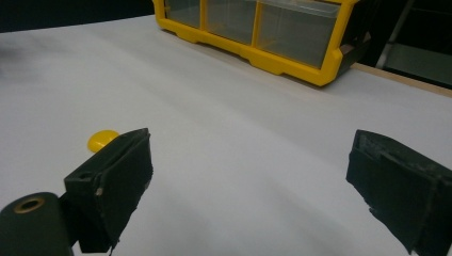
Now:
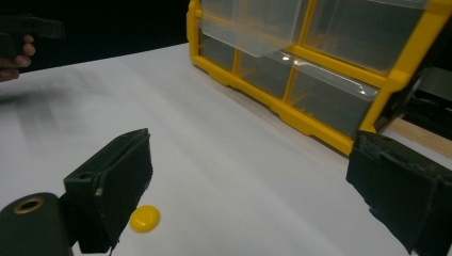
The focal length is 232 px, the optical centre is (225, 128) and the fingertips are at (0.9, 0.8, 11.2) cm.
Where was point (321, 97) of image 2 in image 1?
[287, 30]
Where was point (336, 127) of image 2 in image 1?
[304, 59]
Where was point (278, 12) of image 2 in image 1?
out of view
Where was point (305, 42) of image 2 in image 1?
out of view
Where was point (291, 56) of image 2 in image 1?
out of view
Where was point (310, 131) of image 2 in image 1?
[281, 70]
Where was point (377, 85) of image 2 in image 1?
[338, 1]
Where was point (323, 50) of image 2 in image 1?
out of view
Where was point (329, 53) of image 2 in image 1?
out of view
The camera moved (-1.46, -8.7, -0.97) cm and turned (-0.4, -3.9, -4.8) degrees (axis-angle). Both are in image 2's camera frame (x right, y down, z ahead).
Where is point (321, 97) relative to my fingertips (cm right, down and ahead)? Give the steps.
In image 1: (287, 30)
Lens distortion: small
With the camera's turn undone = (287, 30) rotated by (0.4, 3.9, 4.8) degrees = (313, 32)
Parallax in y = 32 − 97 = -65 px
Pixels from centre = 32 − 128 = -96 px
Depth = (focal length × move down − pixels from centre × move ahead) / parallax = (232 × (-8.7) − (-96) × (-0.97)) / (-65) = (-2018.4 − 93.12) / (-65) = -2111.52 / (-65) = 32.5 cm
Right of the camera ≈ 13.6 cm
Down from the camera ≈ -4.4 cm
From the fingertips = (right, down, depth) − fingertips = (13.6, -4.4, 32.5) − (0.9, 0.8, 11.2) = (12.7, -5.2, 21.3) cm
Is that point where the fingertips would close? no
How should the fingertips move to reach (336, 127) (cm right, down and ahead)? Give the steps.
In image 1: (304, 59)
Lens distortion: small
With the camera's turn undone = (304, 59) rotated by (0.4, 3.9, 4.8) degrees = (328, 63)
Parallax in y = 63 − 127 = -64 px
Pixels from centre = 63 − 128 = -65 px
Depth = (focal length × move down − pixels from centre × move ahead) / parallax = (232 × (-8.7) − (-65) × (-0.97)) / (-64) = (-2018.4 − 63.05) / (-64) = -2081.45 / (-64) = 32.5 cm
Right of the camera ≈ 15.7 cm
Down from the camera ≈ -0.1 cm
From the fingertips = (right, down, depth) − fingertips = (15.7, -0.1, 32.5) − (0.9, 0.8, 11.2) = (14.8, -0.9, 21.3) cm
Is that point where the fingertips would close? no
